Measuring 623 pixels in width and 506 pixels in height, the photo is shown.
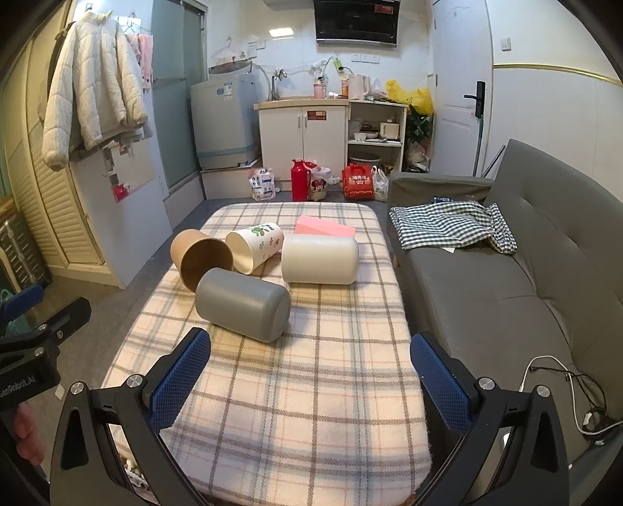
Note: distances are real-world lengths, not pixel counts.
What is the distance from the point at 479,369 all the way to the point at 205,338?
1.831 ft

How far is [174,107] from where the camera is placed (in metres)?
1.346

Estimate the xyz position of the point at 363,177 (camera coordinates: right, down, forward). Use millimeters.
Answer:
(402, -652, 1757)

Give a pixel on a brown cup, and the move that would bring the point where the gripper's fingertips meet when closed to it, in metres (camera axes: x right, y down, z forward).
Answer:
(201,259), offset (-0.192, -0.040, 0.256)

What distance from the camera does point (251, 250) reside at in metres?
0.340

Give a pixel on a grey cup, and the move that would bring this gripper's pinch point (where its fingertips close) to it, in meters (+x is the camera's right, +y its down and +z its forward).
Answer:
(243, 305), offset (-0.072, 0.010, 0.113)

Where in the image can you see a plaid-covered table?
(296, 389)

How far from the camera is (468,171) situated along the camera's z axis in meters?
1.256

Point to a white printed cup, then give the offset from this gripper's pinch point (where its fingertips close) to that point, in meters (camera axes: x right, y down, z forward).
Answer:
(256, 246), offset (-0.082, -0.058, 0.220)

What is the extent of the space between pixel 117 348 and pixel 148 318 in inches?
32.70

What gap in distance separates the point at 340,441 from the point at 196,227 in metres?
1.704

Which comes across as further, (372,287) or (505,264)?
(505,264)

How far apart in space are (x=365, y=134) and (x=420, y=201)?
1134 millimetres

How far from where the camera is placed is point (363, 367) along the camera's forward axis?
0.804 ft

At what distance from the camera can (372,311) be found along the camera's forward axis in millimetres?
310

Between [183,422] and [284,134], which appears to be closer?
[183,422]

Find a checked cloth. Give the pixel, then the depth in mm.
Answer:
(451,226), 810 mm

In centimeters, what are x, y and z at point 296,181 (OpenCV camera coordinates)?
(-10.9, -57.0, 166.2)

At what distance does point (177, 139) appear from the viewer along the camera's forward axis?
4.900ft

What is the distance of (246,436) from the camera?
182mm

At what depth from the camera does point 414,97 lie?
1531mm

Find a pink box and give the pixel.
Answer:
[325,230]

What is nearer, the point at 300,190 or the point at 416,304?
the point at 416,304
